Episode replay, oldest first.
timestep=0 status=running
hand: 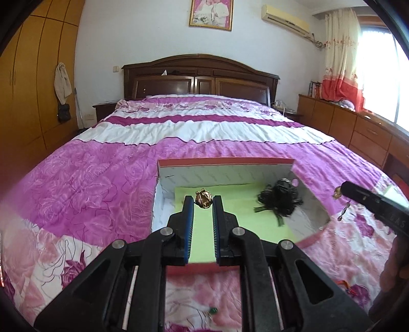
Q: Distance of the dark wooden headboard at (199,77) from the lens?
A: 5.6 ft
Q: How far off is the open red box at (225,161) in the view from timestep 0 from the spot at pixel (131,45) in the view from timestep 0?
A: 6.9 ft
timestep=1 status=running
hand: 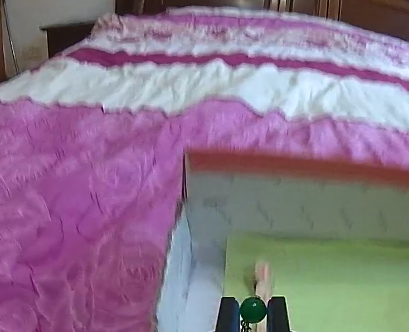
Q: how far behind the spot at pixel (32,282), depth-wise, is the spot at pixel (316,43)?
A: 3.0 ft
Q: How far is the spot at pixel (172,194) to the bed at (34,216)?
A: 0.4 ft
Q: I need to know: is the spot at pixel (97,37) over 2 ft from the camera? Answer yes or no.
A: yes
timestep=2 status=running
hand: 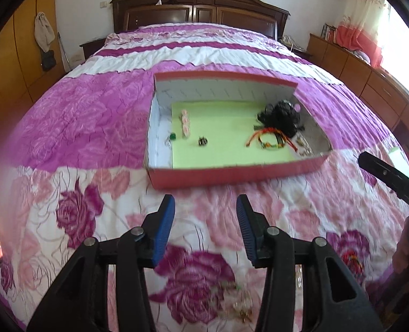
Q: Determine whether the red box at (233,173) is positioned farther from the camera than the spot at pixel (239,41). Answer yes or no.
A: no
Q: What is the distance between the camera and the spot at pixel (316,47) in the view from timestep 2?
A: 4.5 ft
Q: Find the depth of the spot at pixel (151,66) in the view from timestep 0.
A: 5.2 ft
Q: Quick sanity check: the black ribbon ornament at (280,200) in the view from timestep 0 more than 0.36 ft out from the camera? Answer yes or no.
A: yes
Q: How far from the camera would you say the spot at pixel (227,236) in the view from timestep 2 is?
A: 0.6 ft
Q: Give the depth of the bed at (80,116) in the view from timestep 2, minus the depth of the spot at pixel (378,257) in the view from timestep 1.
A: 0.2 ft
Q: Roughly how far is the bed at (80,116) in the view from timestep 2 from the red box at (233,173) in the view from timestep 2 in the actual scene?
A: 1.0 ft
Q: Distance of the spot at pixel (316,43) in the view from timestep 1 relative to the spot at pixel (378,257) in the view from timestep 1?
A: 3.5 ft
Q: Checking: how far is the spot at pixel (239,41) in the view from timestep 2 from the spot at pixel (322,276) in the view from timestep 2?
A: 3.9 ft
